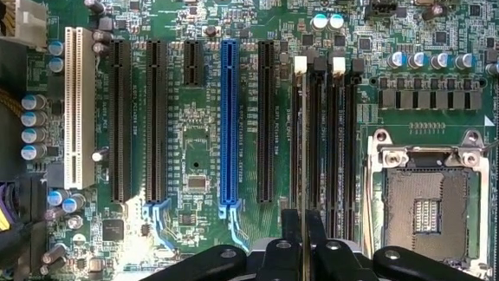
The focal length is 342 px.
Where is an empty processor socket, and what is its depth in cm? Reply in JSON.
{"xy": [427, 208], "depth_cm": 20.0}
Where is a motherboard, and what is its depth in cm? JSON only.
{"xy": [207, 156], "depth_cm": 19.7}
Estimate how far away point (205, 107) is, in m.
0.196
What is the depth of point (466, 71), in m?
0.202
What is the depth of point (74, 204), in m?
0.184
